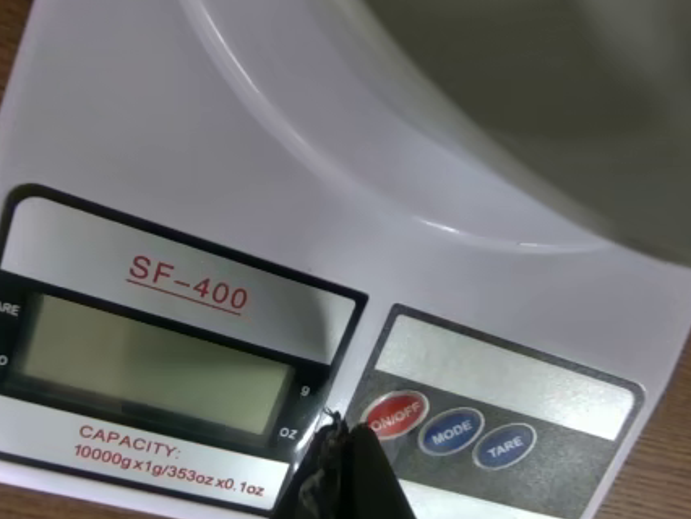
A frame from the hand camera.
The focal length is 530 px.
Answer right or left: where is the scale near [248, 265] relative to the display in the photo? Right
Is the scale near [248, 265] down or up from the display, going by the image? Up
